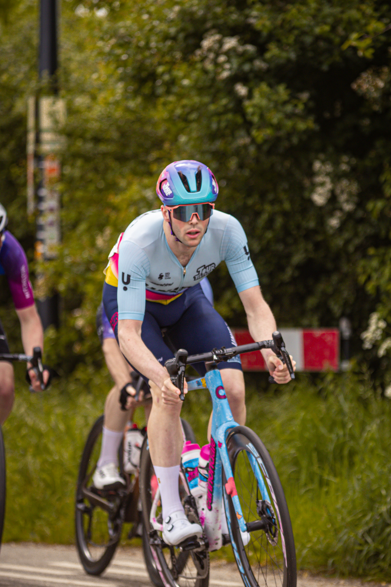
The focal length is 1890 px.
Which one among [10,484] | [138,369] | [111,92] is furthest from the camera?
[111,92]

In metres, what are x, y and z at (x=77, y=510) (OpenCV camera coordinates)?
(-0.80, 1.47, 12.82)

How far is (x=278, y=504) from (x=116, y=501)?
13.3 ft

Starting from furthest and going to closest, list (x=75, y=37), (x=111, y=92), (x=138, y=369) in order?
(x=75, y=37) > (x=111, y=92) > (x=138, y=369)

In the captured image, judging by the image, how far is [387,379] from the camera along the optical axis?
16.2 m

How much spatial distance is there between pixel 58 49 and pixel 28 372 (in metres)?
15.7

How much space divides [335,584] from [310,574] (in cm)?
60

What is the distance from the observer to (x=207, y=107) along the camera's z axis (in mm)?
17726

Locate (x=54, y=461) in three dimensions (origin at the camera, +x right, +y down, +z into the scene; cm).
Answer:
(-122, 145, 1640)

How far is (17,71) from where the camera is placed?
101 ft

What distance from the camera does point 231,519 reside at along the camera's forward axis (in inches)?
349

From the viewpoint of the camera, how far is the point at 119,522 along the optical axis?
1212cm

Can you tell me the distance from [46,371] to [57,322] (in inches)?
404

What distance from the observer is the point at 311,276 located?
1977 centimetres

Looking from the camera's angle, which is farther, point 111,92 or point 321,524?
point 111,92

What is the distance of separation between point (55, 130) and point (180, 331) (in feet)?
39.5

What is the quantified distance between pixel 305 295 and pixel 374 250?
3439mm

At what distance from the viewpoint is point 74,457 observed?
16.4m

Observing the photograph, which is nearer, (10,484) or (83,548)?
(83,548)

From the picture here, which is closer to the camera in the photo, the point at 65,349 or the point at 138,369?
the point at 138,369

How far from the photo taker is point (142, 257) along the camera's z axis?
30.5ft

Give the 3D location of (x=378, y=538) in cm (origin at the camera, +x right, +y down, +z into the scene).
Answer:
(112, 150, 1162)

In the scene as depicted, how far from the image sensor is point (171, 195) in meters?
9.04
